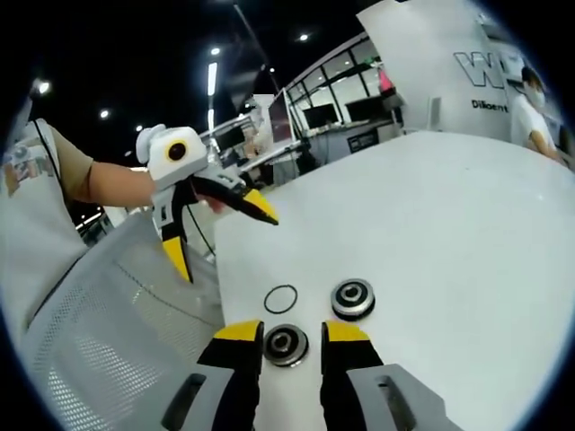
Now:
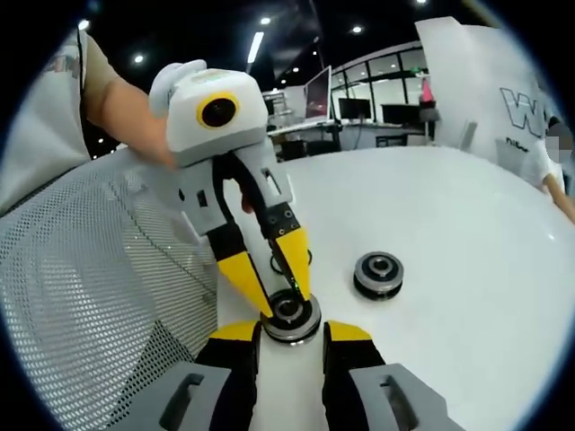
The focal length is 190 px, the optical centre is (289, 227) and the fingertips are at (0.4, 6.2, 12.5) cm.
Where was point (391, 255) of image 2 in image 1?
[360, 279]
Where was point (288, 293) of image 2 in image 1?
[280, 328]
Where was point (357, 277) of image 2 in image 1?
[334, 307]
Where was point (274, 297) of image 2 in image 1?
[269, 333]
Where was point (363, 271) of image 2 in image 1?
[338, 301]
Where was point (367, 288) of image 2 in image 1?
[344, 314]
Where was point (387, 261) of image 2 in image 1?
[357, 287]
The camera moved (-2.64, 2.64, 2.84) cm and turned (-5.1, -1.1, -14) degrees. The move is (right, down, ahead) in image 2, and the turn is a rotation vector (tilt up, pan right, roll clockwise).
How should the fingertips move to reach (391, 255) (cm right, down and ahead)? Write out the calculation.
In image 1: (360, 279)
Lens distortion: too large to triangulate
Depth: about 14.8 cm
Right of the camera: about 8.8 cm
Down from the camera: about 2.4 cm
Offset = (right, down, depth) - fingertips = (8.8, 2.4, 14.8) - (0.4, 6.2, 12.5) = (8.4, -3.8, 2.3) cm
Between the fingers? no
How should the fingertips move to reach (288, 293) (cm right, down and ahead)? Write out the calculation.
In image 1: (280, 328)
Lens distortion: too large to triangulate
Depth: about 13.3 cm
Right of the camera: about -0.1 cm
Down from the camera: about 4.8 cm
Offset = (right, down, depth) - fingertips = (-0.1, 4.8, 13.3) - (0.4, 6.2, 12.5) = (-0.5, -1.4, 0.8) cm
Between the fingers? maybe
